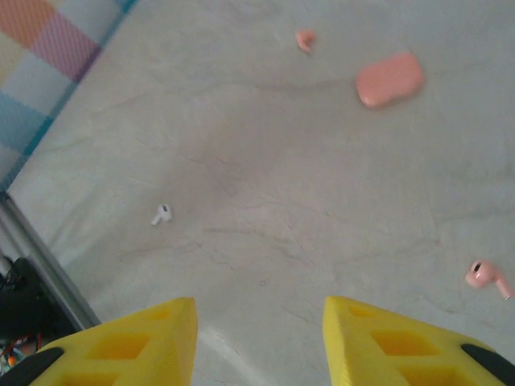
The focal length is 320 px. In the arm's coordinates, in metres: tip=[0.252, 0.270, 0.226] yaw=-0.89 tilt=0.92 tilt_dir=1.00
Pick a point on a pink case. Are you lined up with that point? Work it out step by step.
Pink case: pixel (394, 78)
Going straight down, the gripper lands at: (350, 322)
Offset right in the image ≈ 0.072 m
Offset up in the image ≈ 0.217 m
Image right, in the arm's axes = (cos(yaw), sin(yaw)) = (cos(-0.89), sin(-0.89)) = (0.629, -0.777)
Image up, in the arm's axes = (-sin(yaw), cos(yaw)) = (0.777, 0.629)
Move = offset right × image right + offset up × image up = 0.072 × (0.629, -0.777) + 0.217 × (0.777, 0.629) = (0.214, 0.081) m
Goal = tip + move = (0.252, 0.270) + (0.214, 0.081) = (0.466, 0.351) m
Length of the move = √(0.214² + 0.081²) = 0.229 m
Lined up (within 0.02 m)? 0.229 ≥ 0.02, so no
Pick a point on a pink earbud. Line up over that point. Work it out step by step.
Pink earbud: pixel (481, 273)
Going straight down, the gripper lands at: (350, 322)
Offset right in the image ≈ 0.102 m
Offset up in the image ≈ 0.033 m
Image right, in the arm's axes = (cos(yaw), sin(yaw)) = (cos(-0.89), sin(-0.89)) = (0.629, -0.777)
Image up, in the arm's axes = (-sin(yaw), cos(yaw)) = (0.777, 0.629)
Move = offset right × image right + offset up × image up = 0.102 × (0.629, -0.777) + 0.033 × (0.777, 0.629) = (0.090, -0.058) m
Goal = tip + move = (0.252, 0.270) + (0.090, -0.058) = (0.342, 0.212) m
Length of the move = √(0.090² + (-0.058)²) = 0.107 m
Lined up to begin with (within 0.02 m)? 0.107 ≥ 0.02, so no
